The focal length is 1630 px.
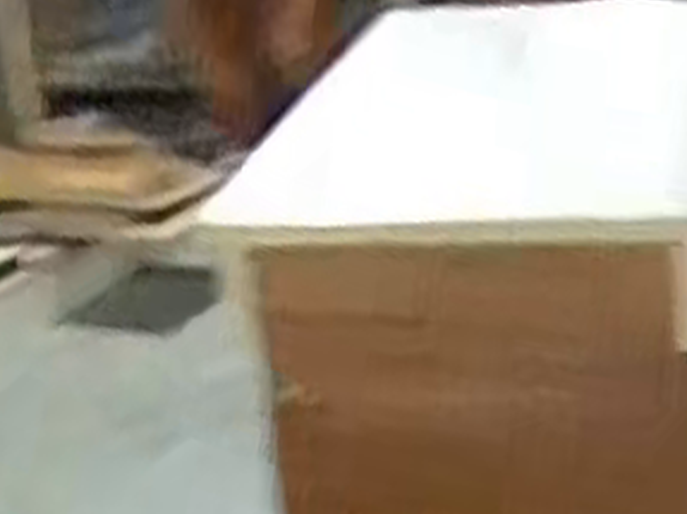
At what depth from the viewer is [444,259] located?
1.06 metres

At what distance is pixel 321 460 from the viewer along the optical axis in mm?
1198

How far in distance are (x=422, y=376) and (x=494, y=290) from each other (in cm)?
9.5

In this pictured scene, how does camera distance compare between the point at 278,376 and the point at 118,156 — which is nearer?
the point at 278,376

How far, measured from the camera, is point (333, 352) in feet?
3.70

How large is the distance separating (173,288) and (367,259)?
183.3 centimetres

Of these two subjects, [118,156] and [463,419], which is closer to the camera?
[463,419]

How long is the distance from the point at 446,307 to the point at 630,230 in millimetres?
133

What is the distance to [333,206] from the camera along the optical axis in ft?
7.58

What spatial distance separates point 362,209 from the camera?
2.31 metres

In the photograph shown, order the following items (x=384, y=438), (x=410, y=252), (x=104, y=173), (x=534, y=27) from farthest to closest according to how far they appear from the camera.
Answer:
(x=104, y=173), (x=534, y=27), (x=384, y=438), (x=410, y=252)

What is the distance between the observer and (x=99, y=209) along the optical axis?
2.81 metres

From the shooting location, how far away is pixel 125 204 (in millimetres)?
2820

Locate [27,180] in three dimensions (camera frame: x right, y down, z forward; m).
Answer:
(-0.510, -0.125, 2.771)

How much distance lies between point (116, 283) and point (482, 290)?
5.996 feet

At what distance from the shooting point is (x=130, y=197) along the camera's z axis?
2.82 metres

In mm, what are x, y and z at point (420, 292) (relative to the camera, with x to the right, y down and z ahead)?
(50, 24, 1081)

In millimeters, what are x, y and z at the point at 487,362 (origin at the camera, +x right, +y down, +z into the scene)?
(98, 73, 1121)

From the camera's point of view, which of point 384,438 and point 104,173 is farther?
point 104,173

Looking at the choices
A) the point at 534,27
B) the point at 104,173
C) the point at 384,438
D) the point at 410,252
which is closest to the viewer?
the point at 410,252

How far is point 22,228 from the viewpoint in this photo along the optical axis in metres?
2.78

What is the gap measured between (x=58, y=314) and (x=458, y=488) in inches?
69.22

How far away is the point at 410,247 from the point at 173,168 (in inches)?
73.07
